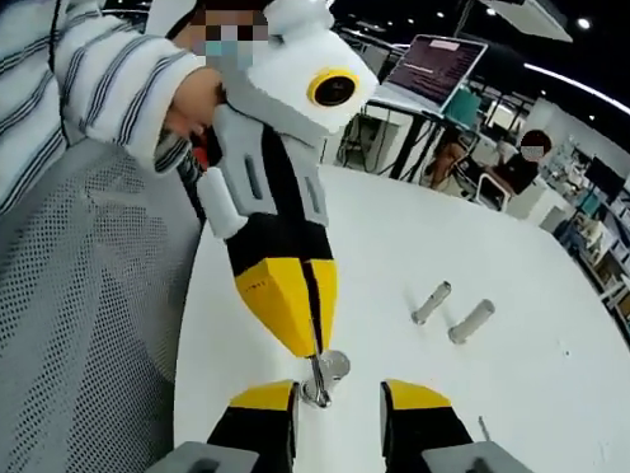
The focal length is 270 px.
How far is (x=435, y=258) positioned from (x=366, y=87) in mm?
327

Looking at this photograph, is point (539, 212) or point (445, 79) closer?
point (445, 79)

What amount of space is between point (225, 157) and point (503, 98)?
252.52 inches

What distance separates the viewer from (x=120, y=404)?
140 mm

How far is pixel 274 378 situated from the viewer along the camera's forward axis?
198 millimetres

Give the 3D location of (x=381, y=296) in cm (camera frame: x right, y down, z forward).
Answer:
(7.8, 6.9, 30.0)

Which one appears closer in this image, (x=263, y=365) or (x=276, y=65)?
(x=276, y=65)

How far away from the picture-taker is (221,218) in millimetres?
108

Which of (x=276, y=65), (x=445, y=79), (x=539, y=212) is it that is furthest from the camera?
(x=539, y=212)

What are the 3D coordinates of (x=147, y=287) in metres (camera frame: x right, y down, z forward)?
(-0.161, 0.045, 0.219)

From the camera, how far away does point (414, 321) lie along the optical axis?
0.927ft

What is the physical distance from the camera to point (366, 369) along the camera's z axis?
22.3 cm

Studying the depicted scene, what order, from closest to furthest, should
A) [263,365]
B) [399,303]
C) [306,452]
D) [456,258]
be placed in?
[306,452] → [263,365] → [399,303] → [456,258]

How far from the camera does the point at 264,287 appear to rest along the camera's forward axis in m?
0.106

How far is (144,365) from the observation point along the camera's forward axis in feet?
0.602

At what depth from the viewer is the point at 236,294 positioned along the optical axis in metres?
0.255

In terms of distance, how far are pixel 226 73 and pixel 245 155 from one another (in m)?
0.049

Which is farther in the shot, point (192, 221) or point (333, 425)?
point (192, 221)

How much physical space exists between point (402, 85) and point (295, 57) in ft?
2.460

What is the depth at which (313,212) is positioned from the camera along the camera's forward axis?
0.493ft

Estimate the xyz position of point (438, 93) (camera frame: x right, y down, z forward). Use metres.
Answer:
(0.300, -0.365, 0.551)

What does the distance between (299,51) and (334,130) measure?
2.40 inches

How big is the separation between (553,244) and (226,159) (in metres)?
1.092
